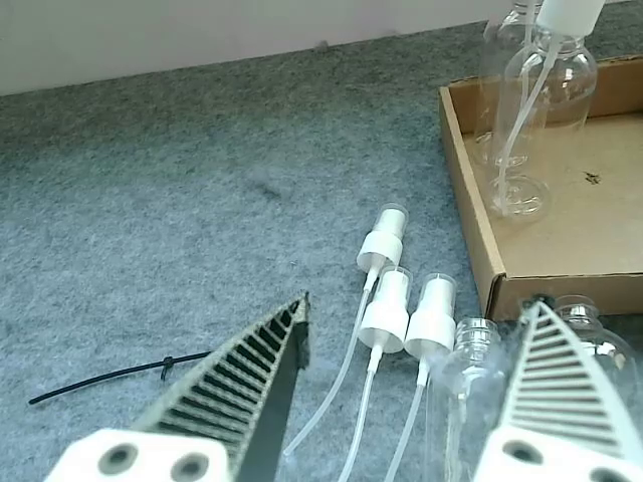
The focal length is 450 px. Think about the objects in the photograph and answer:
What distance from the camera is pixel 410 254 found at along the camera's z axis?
0.860 feet

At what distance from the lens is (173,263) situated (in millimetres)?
287

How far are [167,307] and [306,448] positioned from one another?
0.117 m

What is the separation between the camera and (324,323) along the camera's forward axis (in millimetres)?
243

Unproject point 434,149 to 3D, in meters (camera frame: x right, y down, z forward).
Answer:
(0.078, -0.063, 0.315)

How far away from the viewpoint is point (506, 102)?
0.222 meters

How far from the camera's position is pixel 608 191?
0.266m

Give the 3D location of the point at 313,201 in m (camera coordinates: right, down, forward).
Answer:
(-0.005, -0.026, 0.302)

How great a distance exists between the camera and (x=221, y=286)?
0.884 feet

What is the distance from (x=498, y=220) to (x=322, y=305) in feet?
0.376

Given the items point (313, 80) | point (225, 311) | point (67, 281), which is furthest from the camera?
point (313, 80)

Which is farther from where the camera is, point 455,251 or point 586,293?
point 455,251

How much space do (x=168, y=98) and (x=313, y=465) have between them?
0.337 metres

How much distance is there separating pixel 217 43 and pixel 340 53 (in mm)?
116

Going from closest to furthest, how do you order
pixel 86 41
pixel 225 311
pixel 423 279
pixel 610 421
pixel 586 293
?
1. pixel 610 421
2. pixel 586 293
3. pixel 423 279
4. pixel 225 311
5. pixel 86 41

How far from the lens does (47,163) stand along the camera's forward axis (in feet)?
1.239

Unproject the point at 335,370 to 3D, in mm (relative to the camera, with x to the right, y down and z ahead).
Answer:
(7, 64, 226)

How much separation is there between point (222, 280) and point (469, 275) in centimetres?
14.2

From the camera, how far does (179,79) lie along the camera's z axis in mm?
428

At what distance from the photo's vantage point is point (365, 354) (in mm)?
228

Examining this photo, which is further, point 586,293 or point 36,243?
point 36,243

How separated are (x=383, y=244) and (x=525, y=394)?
0.159 m
